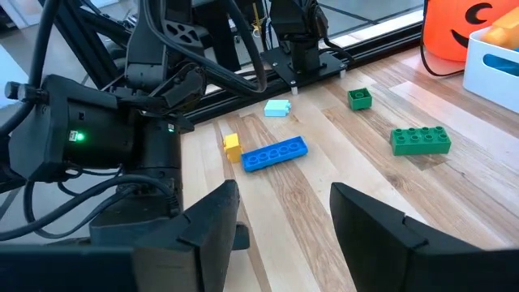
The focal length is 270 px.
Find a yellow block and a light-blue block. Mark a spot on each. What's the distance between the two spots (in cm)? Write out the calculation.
Yellow block: pixel (233, 146), depth ≈ 39.4 cm
Light-blue block: pixel (276, 109), depth ≈ 47.6 cm
Difference in the image plane ≈ 9.7 cm
Depth difference = 47.6 − 39.4 = 8.2 cm
Total distance = √(difference in the image plane² + depth difference²) = √(9.7² + 8.2²) = 12.7 cm
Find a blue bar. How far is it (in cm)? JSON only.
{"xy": [274, 152], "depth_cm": 39.7}
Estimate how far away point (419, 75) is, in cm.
48.4
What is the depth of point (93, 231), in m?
0.18
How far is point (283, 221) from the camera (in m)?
0.32
